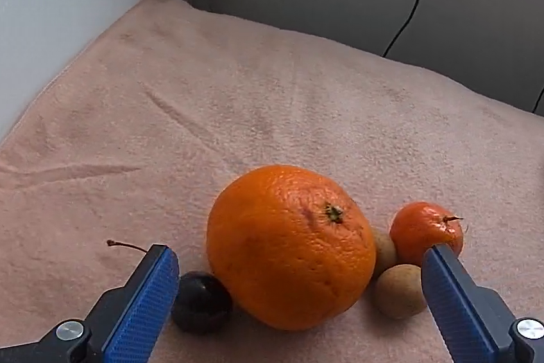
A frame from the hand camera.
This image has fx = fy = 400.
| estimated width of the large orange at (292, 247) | 6.3 centimeters |
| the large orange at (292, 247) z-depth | 13.8 centimeters |
